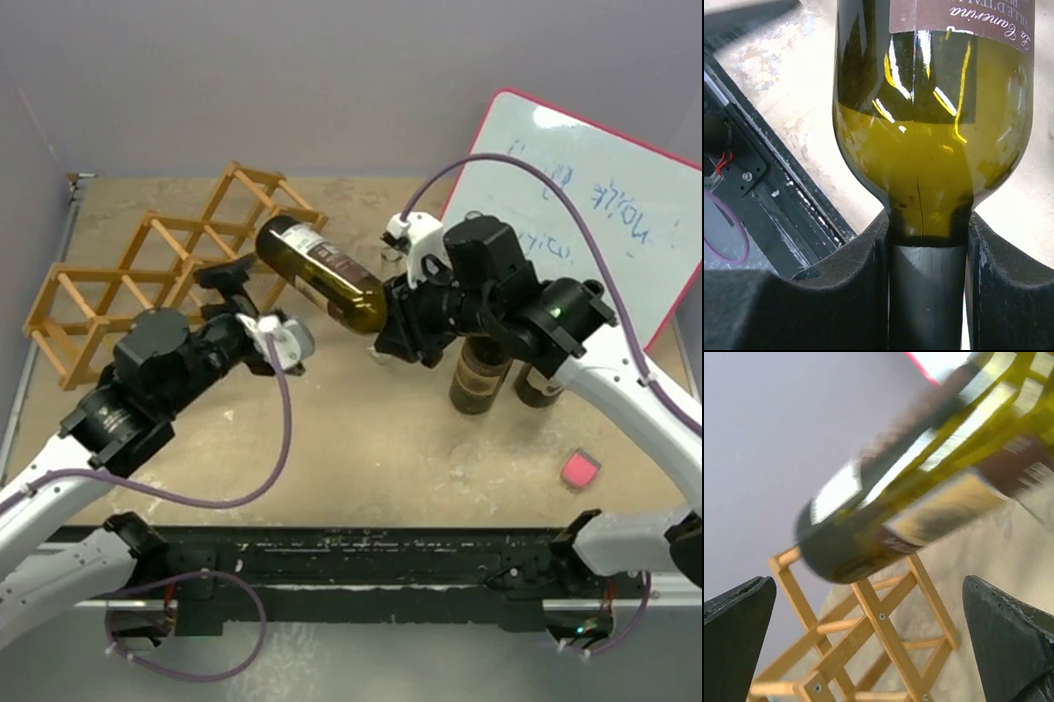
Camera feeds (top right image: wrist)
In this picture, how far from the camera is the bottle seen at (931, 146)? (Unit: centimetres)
9.8 centimetres.
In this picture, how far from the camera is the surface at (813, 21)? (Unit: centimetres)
48.1 centimetres.
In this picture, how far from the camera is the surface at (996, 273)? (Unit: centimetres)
6.8 centimetres.
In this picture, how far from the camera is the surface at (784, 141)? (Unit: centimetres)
50.2 centimetres.
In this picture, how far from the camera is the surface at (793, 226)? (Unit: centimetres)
49.0 centimetres.
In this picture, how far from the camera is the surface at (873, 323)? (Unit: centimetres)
8.9 centimetres.
